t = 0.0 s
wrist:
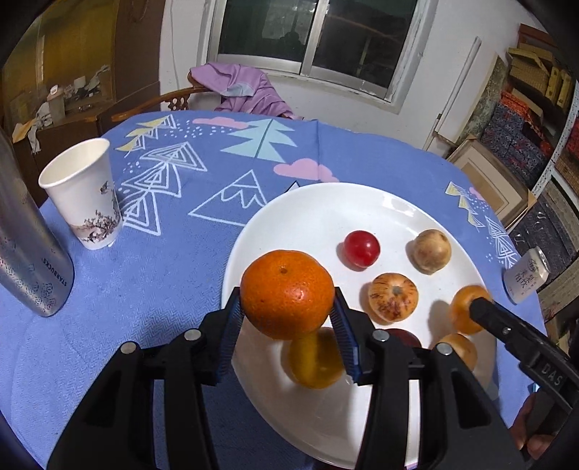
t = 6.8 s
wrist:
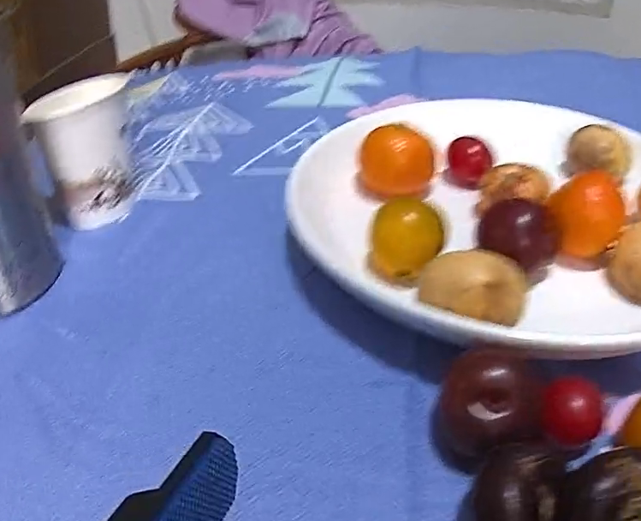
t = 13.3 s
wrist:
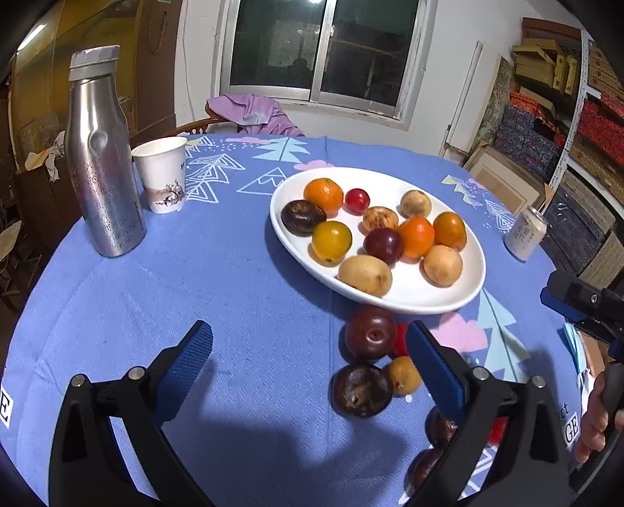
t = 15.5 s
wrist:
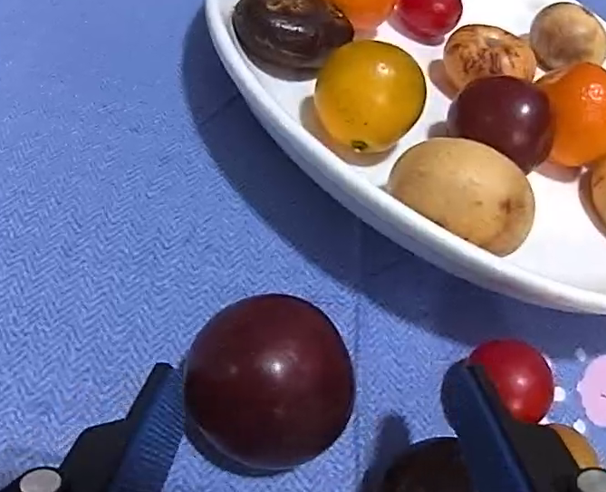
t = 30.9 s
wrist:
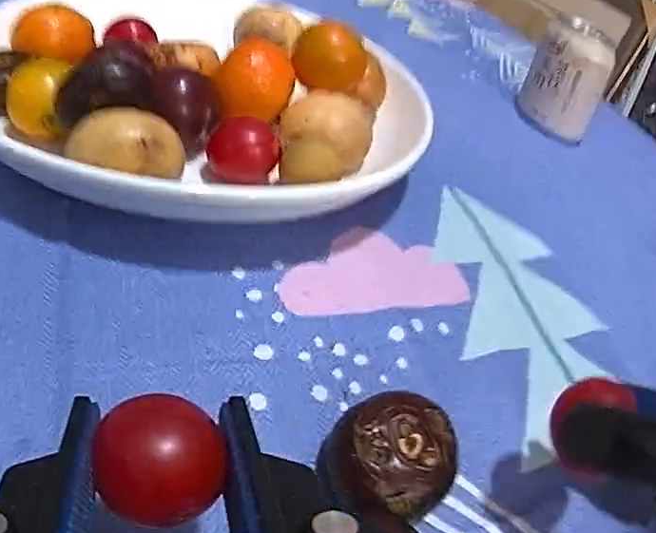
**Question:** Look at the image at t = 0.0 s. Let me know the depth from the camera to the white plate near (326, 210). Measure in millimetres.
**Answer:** 210 millimetres.

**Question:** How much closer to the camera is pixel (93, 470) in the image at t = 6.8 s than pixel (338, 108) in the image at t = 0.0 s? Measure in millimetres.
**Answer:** 876 millimetres.

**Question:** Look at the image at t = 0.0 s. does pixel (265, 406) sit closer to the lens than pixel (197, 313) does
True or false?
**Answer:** True.

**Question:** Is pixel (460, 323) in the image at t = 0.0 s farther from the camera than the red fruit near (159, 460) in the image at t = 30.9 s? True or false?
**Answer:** True.

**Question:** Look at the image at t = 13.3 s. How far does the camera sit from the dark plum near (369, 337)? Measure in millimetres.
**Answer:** 150 millimetres.

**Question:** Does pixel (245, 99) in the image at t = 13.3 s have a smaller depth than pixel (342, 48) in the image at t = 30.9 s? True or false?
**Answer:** False.

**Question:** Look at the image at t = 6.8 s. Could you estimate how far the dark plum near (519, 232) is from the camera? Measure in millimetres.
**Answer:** 221 millimetres.

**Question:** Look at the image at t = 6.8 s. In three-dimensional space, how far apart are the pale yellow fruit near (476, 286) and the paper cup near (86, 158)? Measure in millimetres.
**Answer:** 245 millimetres.

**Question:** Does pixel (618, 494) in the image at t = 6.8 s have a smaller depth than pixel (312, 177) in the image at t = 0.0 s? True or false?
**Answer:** True.

